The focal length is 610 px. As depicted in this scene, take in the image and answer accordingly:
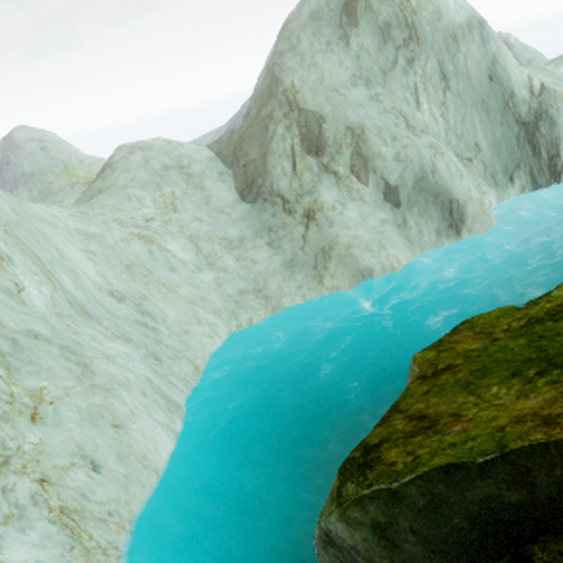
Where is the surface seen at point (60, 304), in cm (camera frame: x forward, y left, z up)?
(2087, 686, -92)

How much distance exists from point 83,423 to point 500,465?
14855mm

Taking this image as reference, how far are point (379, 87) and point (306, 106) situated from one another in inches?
163

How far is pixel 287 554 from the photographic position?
17837 mm

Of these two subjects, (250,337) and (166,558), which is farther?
(250,337)

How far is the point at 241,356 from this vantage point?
86.3ft

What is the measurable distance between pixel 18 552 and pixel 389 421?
38.0 feet

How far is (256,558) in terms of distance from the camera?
1704 centimetres

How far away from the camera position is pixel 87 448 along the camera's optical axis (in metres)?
16.6

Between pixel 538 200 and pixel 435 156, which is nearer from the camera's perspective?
pixel 435 156

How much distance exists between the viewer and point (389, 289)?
2840 centimetres

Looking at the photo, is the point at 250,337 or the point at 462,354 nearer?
the point at 462,354

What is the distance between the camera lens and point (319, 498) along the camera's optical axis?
21.1m

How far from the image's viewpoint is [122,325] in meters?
23.0

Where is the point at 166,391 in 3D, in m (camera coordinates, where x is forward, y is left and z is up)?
(20.88, 3.73, -3.77)

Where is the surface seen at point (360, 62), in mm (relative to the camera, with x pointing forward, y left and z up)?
(34612, -4439, 11239)

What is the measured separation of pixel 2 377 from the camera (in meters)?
17.0

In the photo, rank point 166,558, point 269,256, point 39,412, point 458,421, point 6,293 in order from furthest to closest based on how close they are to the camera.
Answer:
point 269,256
point 6,293
point 39,412
point 166,558
point 458,421

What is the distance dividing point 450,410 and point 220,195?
29.2 m

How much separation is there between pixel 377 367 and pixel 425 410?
22048 millimetres

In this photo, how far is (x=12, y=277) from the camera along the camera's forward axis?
1992 cm

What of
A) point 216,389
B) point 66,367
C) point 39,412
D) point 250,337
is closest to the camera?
point 39,412

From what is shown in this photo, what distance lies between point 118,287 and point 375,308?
11.0 m
